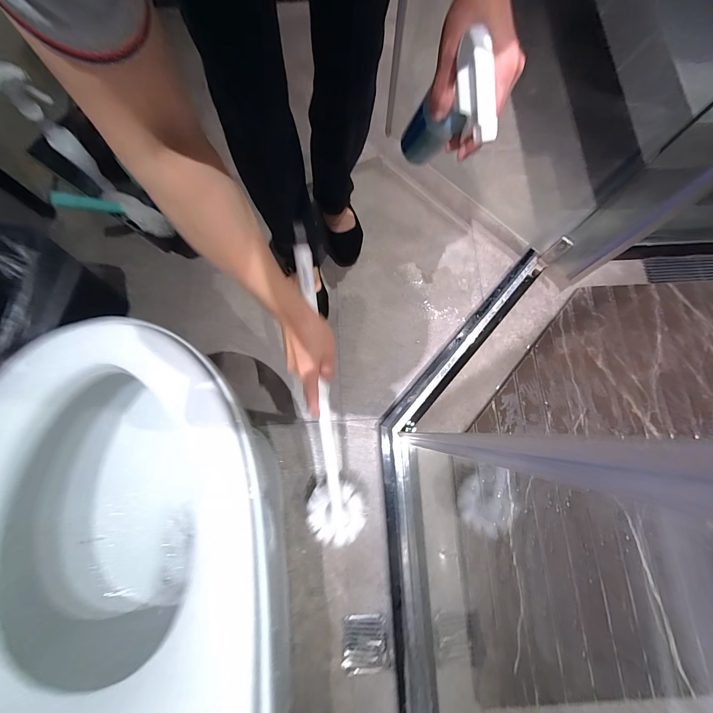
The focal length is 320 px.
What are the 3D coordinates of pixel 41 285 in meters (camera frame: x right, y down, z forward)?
(-0.546, -0.122, 0.548)

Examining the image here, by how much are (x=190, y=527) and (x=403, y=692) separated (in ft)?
1.670

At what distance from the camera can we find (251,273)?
334 mm

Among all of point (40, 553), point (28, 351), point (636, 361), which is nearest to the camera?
point (28, 351)

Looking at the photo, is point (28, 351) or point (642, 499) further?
point (642, 499)

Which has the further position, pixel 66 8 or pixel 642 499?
pixel 642 499

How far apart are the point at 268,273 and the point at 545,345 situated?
691 millimetres

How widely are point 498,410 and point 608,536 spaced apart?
328mm

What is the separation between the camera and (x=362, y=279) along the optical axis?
82.0cm

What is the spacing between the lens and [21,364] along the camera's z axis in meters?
0.346

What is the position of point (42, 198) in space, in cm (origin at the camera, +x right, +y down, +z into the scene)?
(-78.7, -39.5, 79.3)

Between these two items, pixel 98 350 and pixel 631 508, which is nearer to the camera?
pixel 98 350

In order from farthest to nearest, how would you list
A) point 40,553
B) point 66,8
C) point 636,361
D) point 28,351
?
point 636,361 > point 40,553 > point 28,351 > point 66,8

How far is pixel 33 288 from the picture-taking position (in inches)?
21.07

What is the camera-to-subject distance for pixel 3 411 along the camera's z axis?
0.336 meters

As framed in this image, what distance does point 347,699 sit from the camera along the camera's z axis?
62.0 cm

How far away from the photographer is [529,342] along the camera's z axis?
0.773m

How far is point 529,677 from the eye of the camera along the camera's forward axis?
60.4cm

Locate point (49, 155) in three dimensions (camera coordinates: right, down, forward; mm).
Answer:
(-741, -486, 764)

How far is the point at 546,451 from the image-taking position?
70.8 cm

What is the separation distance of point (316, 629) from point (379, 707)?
17.8cm

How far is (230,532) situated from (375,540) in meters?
0.456

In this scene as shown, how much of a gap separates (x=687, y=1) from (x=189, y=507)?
54.13 inches
